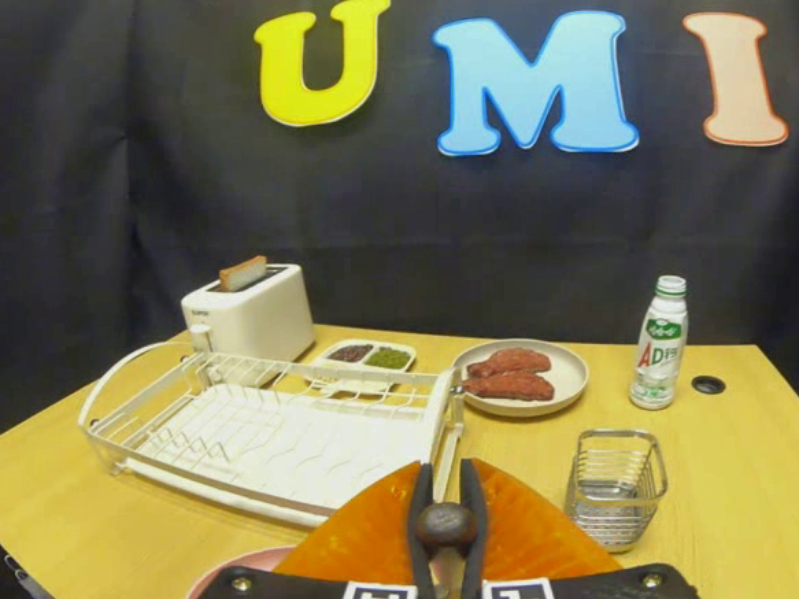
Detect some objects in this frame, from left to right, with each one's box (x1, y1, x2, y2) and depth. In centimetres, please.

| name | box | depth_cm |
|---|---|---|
| white dish rack | [78, 344, 463, 526] | 50.4 |
| white toaster | [181, 263, 315, 362] | 68.2 |
| blue letter | [433, 11, 639, 156] | 67.3 |
| white plate | [452, 340, 589, 417] | 66.8 |
| wire metal basket | [565, 429, 667, 552] | 38.8 |
| white bottle | [629, 276, 688, 410] | 52.2 |

